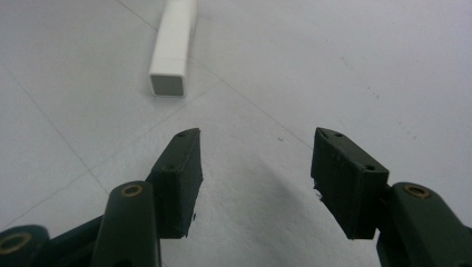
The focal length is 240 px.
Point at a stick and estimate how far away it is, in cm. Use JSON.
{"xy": [173, 47], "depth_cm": 14.1}
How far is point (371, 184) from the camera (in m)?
0.067
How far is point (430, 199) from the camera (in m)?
0.060
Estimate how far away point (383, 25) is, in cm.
21.8
